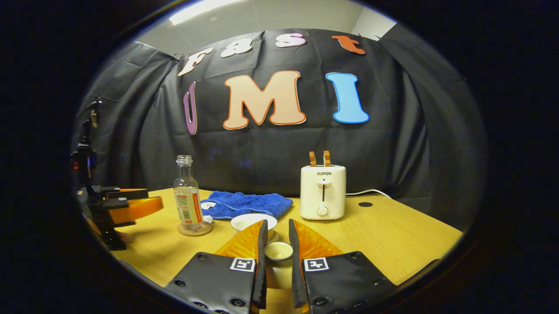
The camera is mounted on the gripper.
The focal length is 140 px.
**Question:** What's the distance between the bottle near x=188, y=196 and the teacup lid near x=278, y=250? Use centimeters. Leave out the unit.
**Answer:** 25.8

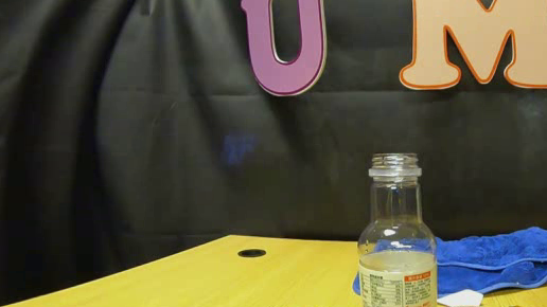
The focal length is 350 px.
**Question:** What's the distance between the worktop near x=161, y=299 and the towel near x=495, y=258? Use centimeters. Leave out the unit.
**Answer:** 49.0

